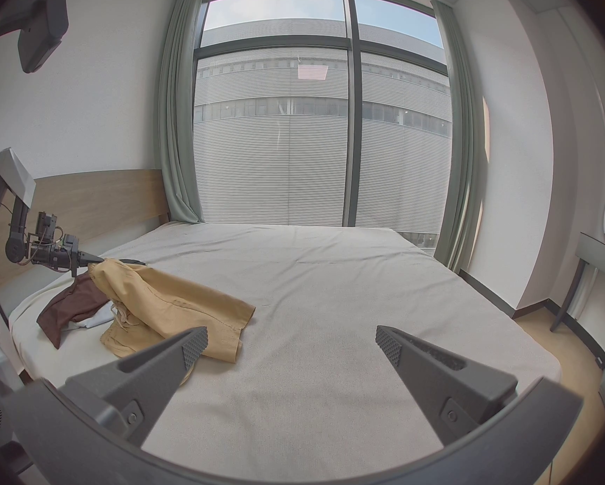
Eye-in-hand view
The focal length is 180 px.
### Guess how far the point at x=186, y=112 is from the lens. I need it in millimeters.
1086

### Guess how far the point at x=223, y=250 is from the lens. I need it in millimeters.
900

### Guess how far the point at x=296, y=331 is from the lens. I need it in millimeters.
436

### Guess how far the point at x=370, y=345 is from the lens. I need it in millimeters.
391

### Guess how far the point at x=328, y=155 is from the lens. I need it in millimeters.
1449

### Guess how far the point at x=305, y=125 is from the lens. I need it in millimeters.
1362

